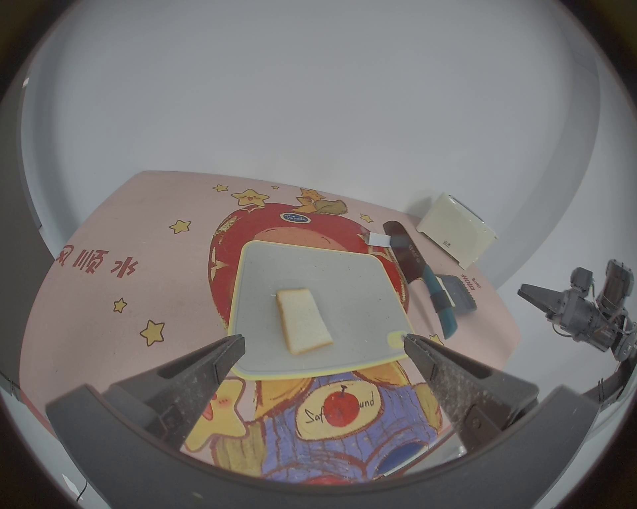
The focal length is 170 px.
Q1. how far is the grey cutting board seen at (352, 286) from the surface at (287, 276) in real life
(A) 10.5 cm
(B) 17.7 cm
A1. A

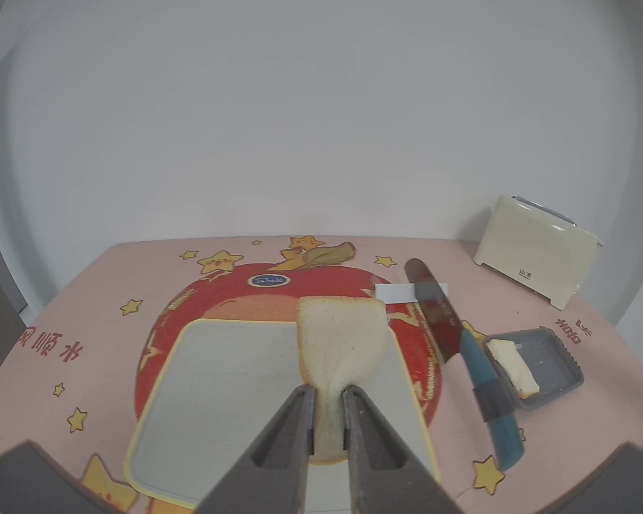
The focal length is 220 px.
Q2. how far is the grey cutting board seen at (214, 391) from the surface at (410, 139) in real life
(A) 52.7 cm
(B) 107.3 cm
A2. A

